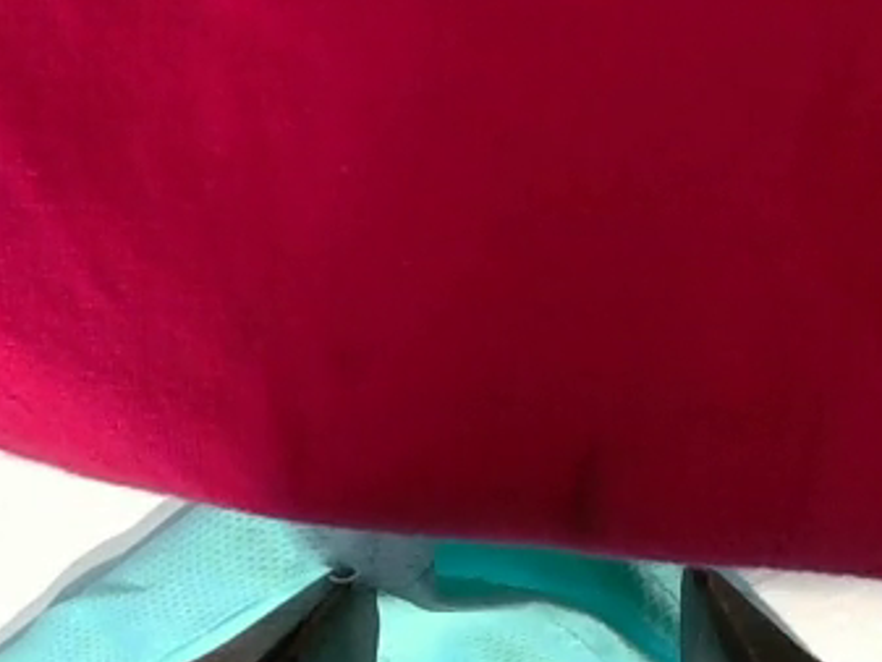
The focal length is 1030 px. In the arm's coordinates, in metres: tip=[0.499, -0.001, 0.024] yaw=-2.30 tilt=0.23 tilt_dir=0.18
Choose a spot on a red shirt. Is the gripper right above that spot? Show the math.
Red shirt: pixel (566, 153)
Where the gripper would land: (533, 554)
Offset right in the picture: about 0.009 m
Offset up in the picture: about 0.074 m
Picture right, in the arm's axes = (cos(yaw), sin(yaw)) = (cos(-2.30), sin(-2.30)) = (-0.666, -0.746)
Picture up, in the arm's axes = (-sin(yaw), cos(yaw)) = (0.746, -0.666)
Move = offset right * picture right + offset up * picture up = 0.009 * (-0.666, -0.746) + 0.074 * (0.746, -0.666) = (0.049, -0.056) m
Target = tip + move = (0.499, -0.001) + (0.049, -0.056) = (0.548, -0.057) m
Distance to move = sqrt(0.049^2 + (-0.056)^2) = 0.074 m
Lined up (within 0.02 m)? 0.074 >= 0.02, so no
